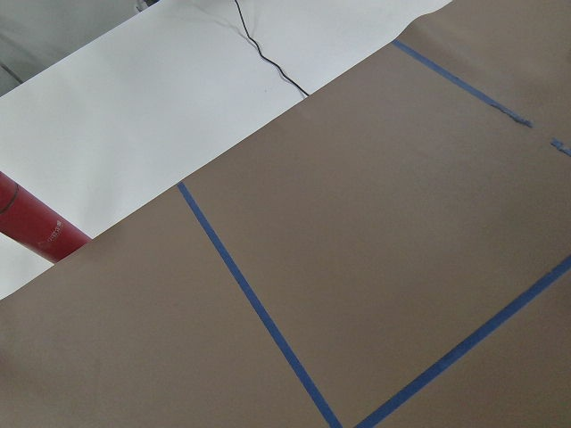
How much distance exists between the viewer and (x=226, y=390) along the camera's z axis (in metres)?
0.440

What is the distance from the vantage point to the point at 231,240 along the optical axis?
533 mm

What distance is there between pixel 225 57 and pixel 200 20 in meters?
0.171

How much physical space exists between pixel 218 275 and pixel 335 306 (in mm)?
149

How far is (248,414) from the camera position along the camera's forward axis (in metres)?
0.423

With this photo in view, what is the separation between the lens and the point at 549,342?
394 mm

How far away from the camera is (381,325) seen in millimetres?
438

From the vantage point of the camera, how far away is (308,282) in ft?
1.578

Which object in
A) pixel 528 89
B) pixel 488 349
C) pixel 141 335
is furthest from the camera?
pixel 528 89

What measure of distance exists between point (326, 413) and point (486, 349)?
0.168 m

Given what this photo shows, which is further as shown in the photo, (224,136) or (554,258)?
(224,136)

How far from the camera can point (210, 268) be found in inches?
20.43

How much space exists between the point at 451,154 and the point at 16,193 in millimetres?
554

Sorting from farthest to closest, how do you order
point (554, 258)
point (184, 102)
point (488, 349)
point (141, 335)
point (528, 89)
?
point (184, 102) > point (528, 89) > point (141, 335) > point (554, 258) > point (488, 349)

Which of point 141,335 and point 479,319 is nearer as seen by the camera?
point 479,319

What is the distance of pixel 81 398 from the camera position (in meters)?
0.471

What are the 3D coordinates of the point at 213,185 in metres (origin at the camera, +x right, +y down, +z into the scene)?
(-0.102, -0.044, 0.585)

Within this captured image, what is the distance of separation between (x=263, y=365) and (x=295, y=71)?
1.949 feet

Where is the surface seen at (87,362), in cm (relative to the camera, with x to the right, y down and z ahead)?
(-23.5, 17.3, 49.1)

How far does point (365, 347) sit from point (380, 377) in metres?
0.032

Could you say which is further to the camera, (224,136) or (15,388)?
(224,136)

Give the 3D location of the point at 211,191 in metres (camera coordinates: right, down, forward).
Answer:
(-0.104, -0.035, 0.581)

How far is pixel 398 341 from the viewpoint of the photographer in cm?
42.6
